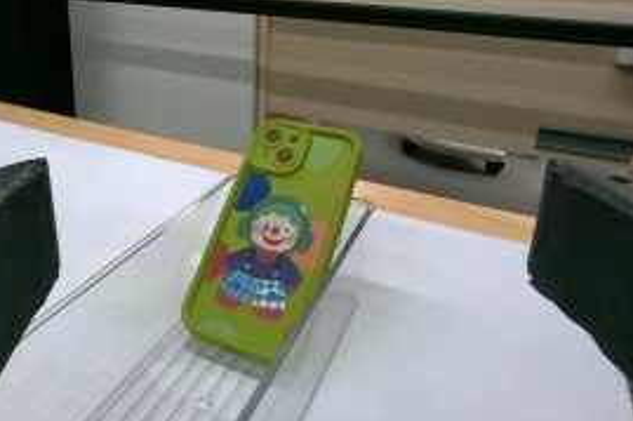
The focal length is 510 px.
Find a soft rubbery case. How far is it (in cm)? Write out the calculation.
Location: (269, 250)
Edge pixels: (229, 347), (321, 128)
Size in pixels = √((321 − 229)² + (347 − 128)²) = 238 px
Physical size ≈ 14.9 cm
Depth = focal length × physical size / size in pixels = 510 × 14.9 / 238 = 31.9 cm
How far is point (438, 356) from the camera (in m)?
0.293
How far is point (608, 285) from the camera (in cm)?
7.5
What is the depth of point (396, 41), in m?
1.418
